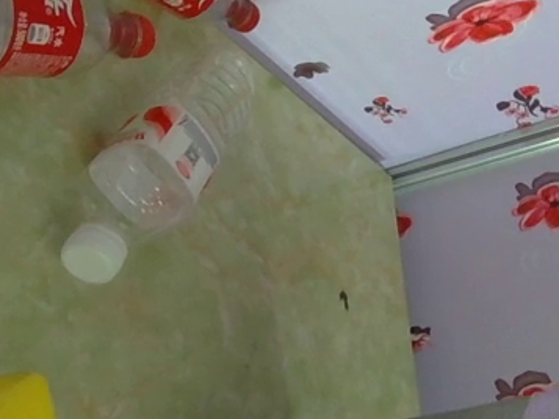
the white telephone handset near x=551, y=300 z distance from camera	No white telephone handset in this image
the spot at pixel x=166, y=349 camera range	43.4 centimetres
